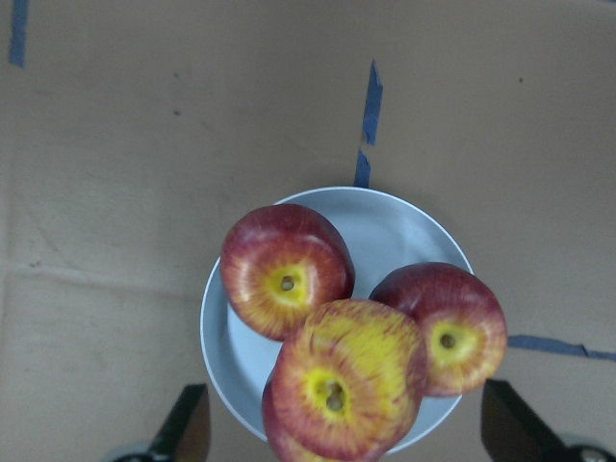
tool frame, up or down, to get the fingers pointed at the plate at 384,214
Up.
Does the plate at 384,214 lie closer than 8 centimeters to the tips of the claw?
No.
